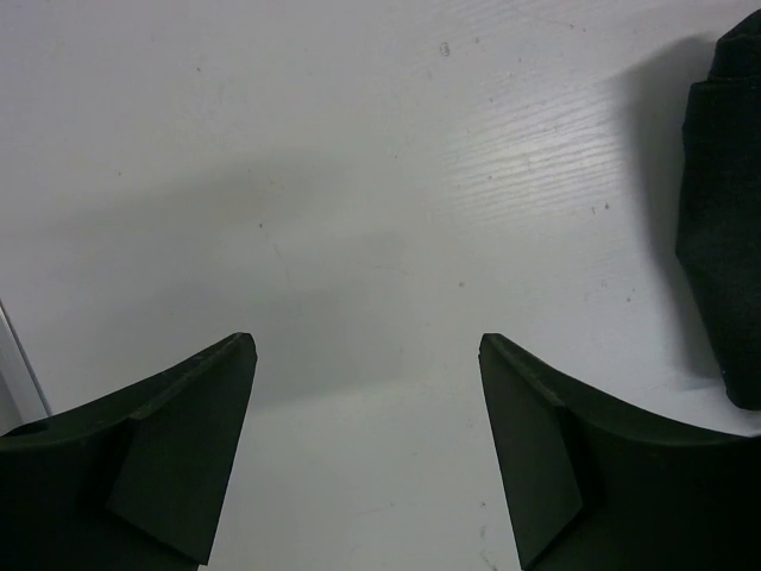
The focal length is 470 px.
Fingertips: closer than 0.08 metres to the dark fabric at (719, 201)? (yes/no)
no
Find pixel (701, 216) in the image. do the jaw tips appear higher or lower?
lower
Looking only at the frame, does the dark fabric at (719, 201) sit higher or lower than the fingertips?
higher
